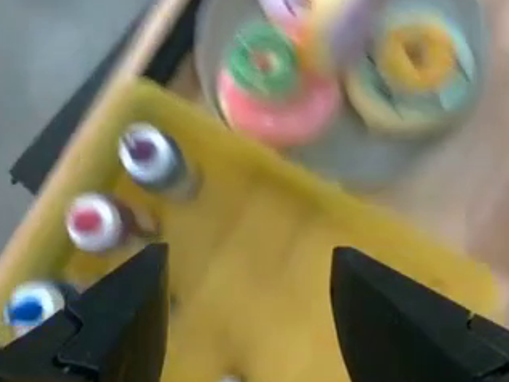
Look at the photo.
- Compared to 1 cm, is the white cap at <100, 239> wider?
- yes
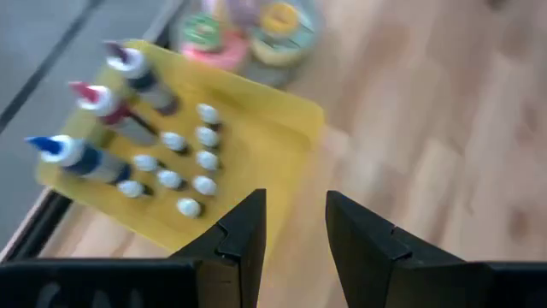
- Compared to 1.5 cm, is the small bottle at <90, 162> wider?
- yes
